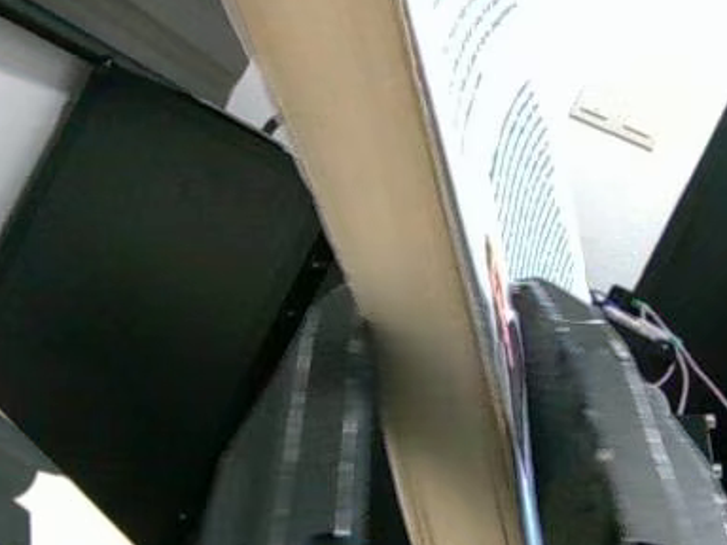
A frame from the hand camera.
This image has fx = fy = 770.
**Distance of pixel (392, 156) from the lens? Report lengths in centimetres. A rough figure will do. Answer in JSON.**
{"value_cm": 7}

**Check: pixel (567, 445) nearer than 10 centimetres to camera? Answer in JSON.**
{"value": true}

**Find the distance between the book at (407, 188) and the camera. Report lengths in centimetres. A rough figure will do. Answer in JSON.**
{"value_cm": 8}

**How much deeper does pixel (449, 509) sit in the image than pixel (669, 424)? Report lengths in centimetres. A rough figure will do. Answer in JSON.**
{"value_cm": 3}

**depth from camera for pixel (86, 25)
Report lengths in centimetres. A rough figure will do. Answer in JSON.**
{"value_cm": 106}

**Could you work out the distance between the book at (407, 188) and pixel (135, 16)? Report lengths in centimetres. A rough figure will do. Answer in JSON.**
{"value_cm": 115}

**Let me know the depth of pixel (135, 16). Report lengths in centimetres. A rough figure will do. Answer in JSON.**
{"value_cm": 111}

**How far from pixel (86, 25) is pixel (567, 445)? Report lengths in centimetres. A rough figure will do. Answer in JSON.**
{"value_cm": 112}

